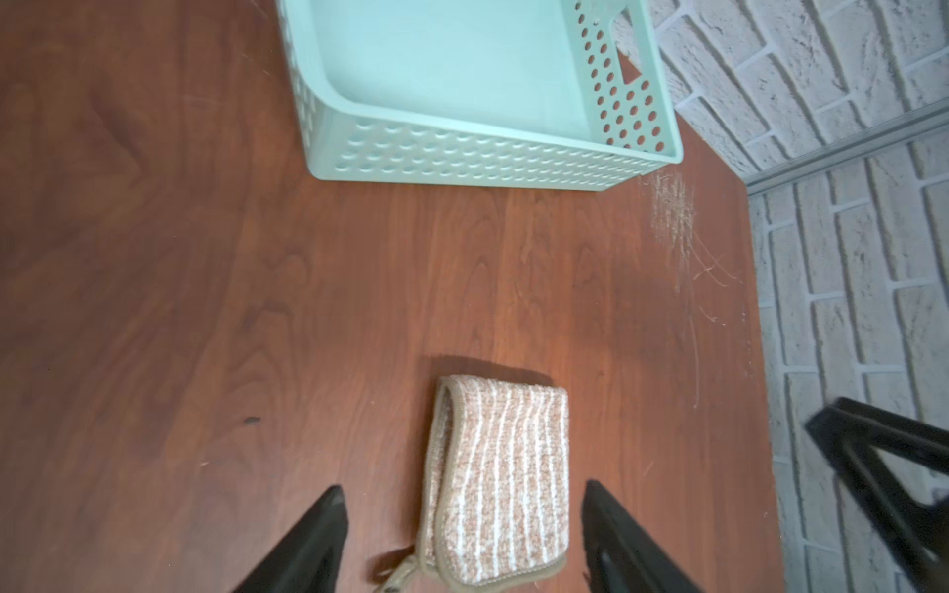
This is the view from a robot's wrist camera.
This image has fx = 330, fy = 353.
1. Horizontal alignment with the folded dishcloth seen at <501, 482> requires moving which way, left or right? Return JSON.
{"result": "right"}
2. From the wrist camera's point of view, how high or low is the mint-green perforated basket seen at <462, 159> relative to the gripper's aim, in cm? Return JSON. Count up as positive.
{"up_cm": 6.8}
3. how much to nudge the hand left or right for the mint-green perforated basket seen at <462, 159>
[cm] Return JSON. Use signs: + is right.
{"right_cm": -0.4}
